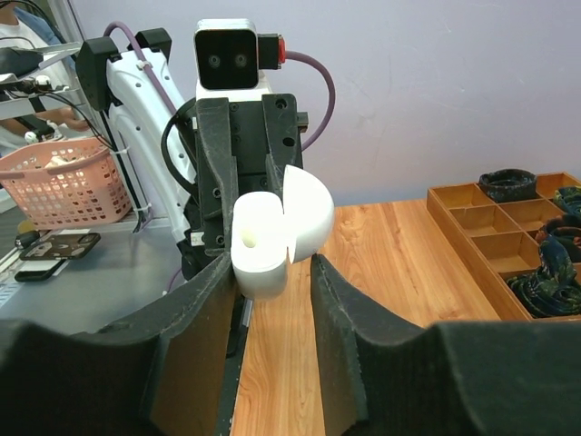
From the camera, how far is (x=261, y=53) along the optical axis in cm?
24.4

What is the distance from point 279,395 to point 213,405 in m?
0.35

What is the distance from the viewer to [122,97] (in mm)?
406

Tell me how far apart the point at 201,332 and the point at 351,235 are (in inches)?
23.83

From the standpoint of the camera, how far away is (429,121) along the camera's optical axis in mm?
699

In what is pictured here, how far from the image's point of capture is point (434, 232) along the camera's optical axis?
64.5 centimetres

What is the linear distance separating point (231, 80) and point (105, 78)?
247mm

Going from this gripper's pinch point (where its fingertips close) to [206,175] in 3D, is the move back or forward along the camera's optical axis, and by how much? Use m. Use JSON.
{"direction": "forward", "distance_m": 0.075}

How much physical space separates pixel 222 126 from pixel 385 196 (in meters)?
0.63

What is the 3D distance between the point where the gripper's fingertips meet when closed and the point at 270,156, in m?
0.08

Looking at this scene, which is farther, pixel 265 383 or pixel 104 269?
pixel 104 269

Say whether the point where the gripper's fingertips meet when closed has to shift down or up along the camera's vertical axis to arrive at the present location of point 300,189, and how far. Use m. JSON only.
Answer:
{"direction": "up", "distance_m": 0.029}

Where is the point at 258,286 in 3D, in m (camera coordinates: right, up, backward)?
(-0.011, -0.026, -0.128)

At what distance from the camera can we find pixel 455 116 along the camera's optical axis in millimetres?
691

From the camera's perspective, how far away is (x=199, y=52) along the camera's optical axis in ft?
0.73

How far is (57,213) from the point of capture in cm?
81.2

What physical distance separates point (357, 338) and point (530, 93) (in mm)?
788

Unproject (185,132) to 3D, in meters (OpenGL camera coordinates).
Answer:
(-0.090, 0.073, -0.311)

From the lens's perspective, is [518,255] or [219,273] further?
[518,255]

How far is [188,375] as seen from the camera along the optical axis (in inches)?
3.02

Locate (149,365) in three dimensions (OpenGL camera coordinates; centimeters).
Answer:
(-2.2, -2.4, -5.5)

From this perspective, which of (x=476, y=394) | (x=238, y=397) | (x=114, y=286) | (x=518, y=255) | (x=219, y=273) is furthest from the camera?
(x=114, y=286)

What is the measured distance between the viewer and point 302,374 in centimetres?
43.6

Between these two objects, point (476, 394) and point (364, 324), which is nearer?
point (476, 394)

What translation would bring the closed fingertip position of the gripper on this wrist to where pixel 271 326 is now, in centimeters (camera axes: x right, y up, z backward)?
(-1.7, -14.1, -36.2)

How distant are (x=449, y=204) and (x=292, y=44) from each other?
1.390 ft

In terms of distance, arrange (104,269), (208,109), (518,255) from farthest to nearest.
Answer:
1. (104,269)
2. (518,255)
3. (208,109)
